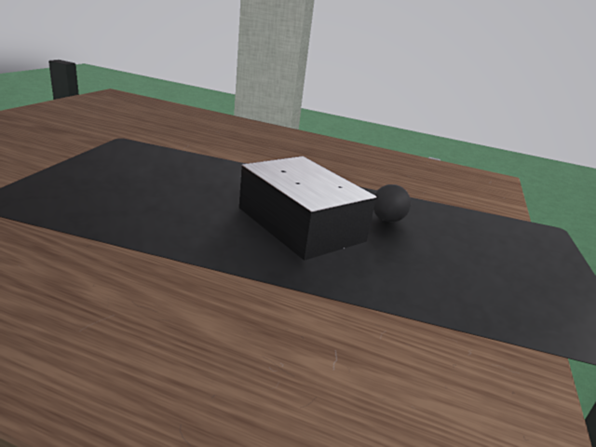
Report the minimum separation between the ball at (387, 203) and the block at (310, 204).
3.8 cm.
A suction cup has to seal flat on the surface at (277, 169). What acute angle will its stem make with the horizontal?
89°.
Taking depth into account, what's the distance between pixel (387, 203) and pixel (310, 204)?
11.7 cm.
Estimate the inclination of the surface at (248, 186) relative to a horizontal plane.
90°.
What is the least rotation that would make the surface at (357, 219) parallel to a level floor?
90°.
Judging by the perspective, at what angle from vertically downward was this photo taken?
63°.
